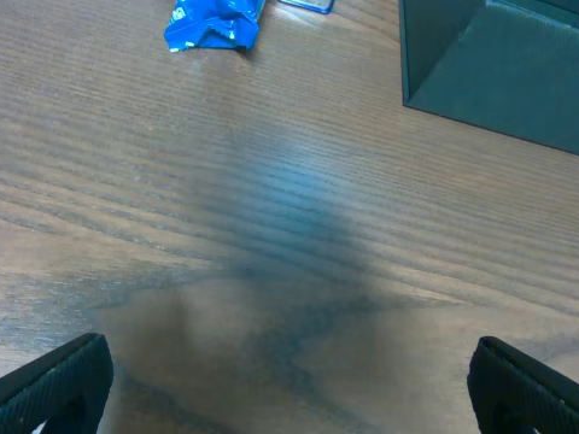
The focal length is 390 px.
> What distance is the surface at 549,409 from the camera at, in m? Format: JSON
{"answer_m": 0.067}
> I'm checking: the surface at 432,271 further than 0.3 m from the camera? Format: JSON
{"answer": false}
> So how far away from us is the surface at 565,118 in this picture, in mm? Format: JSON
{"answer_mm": 247}
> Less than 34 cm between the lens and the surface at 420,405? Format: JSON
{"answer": true}
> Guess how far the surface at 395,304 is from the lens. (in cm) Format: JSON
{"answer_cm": 19.6}
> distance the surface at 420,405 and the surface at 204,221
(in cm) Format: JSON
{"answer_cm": 13.2}
